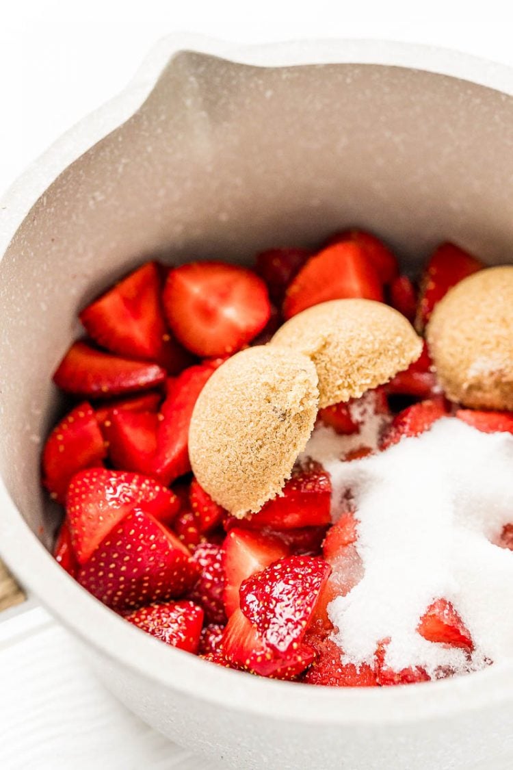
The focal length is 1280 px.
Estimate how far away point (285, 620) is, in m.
0.326
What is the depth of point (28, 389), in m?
0.362
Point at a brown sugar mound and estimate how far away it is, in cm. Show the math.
Position in the image: (253, 426)
Opposite edges: (221, 504), (284, 349)
Apparent size = sqrt((284 - 221)^2 + (504 - 349)^2) = 167 px
Real size ≈ 4.6 cm
Depth = focal length * real size / apparent size = 1280 * 4.6 / 167 = 35.3 cm
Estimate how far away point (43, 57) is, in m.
0.438
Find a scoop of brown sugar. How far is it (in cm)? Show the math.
Position in the image: (351, 345)
Opposite edges: (271, 341), (421, 349)
Apparent size = sqrt((421 - 271)^2 + (349 - 341)^2) = 150 px
Real size ≈ 4.3 cm
Depth = focal length * real size / apparent size = 1280 * 4.3 / 150 = 36.7 cm
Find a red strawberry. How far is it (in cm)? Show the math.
Position in the image: (178, 420)
Opposite edges: (161, 480), (195, 367)
Apparent size = sqrt((195 - 161)^2 + (480 - 367)^2) = 118 px
Real size ≈ 3.5 cm
Depth = focal length * real size / apparent size = 1280 * 3.5 / 118 = 38.0 cm
